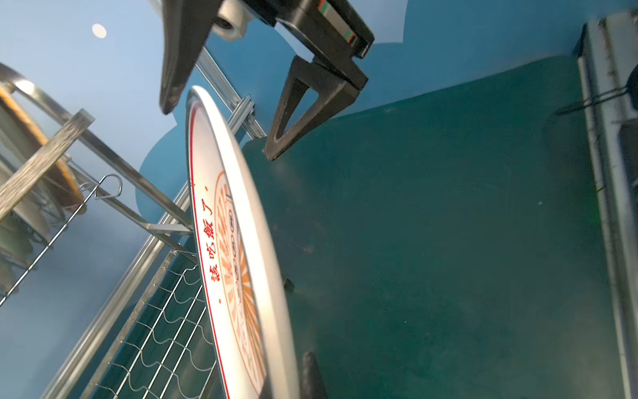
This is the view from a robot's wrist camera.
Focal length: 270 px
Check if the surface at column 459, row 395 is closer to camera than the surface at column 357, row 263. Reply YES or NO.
YES.
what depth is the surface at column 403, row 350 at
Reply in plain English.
The surface at column 403, row 350 sits about 29.8 centimetres away.
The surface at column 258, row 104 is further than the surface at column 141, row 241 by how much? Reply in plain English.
Looks like 22.0 centimetres.
